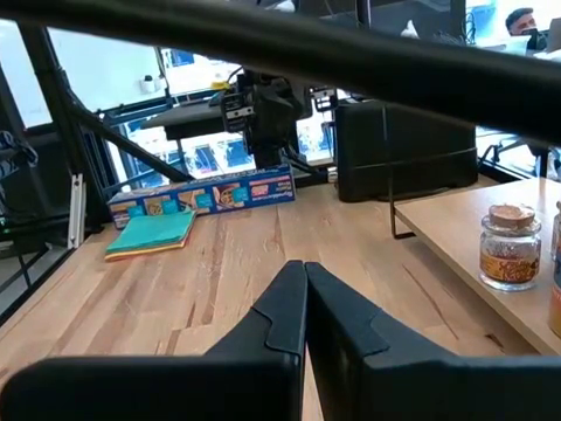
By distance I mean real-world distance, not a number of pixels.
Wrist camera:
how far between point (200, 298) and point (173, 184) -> 34.0 cm.
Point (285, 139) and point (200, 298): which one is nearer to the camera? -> Point (200, 298).
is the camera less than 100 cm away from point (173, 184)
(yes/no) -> Yes.
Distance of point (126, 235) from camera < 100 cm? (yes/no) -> Yes.
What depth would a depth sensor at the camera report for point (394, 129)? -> 59.5 cm.
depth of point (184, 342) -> 37.3 cm.
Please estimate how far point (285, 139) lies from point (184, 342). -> 45.5 cm.
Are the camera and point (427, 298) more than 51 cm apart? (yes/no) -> No.
